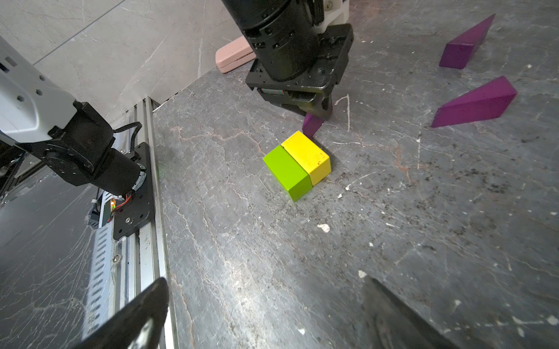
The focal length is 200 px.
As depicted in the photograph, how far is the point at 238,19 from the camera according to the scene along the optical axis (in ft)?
0.46

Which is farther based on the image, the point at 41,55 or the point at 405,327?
the point at 41,55

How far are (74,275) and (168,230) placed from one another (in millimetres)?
171

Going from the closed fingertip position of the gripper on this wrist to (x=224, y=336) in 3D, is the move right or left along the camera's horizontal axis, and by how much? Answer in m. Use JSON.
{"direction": "left", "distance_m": 0.044}

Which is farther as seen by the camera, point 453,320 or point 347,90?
point 347,90

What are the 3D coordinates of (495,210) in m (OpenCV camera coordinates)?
(0.194, 0.029, 0.168)

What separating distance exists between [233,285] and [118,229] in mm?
227

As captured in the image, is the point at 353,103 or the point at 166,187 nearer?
the point at 353,103

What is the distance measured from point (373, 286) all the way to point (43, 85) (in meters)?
0.39

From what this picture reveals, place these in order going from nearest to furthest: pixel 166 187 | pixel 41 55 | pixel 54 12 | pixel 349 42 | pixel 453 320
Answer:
pixel 453 320, pixel 349 42, pixel 166 187, pixel 54 12, pixel 41 55

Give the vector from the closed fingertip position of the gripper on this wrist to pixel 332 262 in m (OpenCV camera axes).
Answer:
(0.061, 0.030, 0.097)

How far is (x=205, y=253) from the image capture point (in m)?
0.25

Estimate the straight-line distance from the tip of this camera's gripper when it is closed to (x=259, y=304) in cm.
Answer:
12.3

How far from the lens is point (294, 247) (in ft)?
0.69

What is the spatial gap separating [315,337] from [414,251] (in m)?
0.11

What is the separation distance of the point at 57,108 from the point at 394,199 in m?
0.41

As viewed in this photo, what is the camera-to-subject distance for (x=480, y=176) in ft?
0.60

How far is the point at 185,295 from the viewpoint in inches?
8.97

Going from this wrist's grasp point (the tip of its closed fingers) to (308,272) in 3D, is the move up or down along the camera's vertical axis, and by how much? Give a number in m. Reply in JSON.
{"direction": "down", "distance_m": 0.040}

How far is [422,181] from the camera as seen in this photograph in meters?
0.20

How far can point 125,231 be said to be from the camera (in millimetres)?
305

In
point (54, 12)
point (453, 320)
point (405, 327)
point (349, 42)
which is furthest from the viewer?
point (54, 12)

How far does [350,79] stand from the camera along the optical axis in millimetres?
309

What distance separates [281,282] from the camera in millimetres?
198

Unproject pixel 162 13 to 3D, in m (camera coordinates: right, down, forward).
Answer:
(-0.260, -0.366, 0.476)

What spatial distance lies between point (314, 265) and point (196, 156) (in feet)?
0.86

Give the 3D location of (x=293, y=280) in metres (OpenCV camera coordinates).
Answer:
(0.024, 0.099, 0.196)
